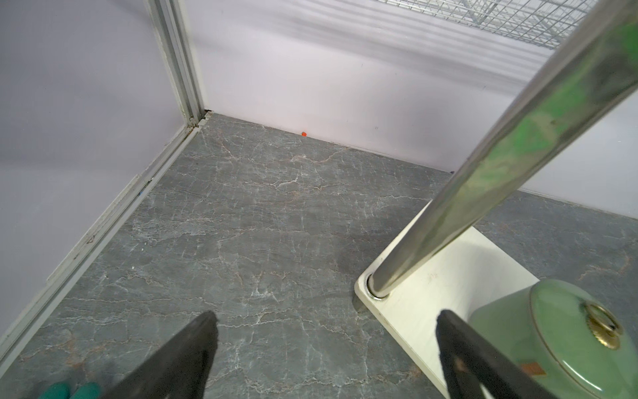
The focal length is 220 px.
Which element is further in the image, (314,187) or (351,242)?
(314,187)

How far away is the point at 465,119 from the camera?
1.446 ft

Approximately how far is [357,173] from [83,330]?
427 millimetres

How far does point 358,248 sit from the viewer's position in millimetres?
351

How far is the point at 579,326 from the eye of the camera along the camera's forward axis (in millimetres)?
167

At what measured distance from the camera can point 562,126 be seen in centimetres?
9.1

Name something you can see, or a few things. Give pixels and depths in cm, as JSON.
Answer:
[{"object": "chrome corner leg", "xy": [483, 173], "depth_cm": 11.7}]

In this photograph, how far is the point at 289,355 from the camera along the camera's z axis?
256mm

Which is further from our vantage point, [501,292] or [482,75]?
[482,75]

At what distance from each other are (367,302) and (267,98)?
0.405 m

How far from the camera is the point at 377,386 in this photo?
0.831ft

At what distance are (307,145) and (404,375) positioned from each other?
0.385m

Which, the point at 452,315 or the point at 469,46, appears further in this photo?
the point at 469,46

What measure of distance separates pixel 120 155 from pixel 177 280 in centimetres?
22.8

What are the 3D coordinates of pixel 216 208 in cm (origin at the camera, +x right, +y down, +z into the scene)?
(-16.5, 1.8, 35.0)

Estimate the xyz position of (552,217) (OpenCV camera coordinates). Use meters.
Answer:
(0.489, 0.041, 0.473)

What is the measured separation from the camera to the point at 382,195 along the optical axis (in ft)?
1.397

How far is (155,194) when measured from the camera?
345mm
